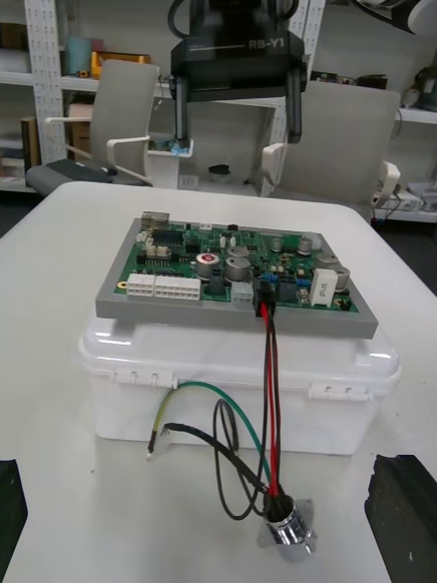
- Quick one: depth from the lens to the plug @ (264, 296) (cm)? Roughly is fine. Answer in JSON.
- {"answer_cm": 27}
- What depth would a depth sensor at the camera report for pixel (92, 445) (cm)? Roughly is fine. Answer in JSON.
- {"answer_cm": 33}
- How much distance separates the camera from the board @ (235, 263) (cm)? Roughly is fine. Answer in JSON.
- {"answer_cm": 30}
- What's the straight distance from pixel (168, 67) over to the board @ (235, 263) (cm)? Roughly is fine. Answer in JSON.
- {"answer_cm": 275}
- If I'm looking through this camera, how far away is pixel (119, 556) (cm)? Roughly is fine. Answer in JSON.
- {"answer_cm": 26}
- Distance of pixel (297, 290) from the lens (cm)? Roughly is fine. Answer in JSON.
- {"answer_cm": 30}
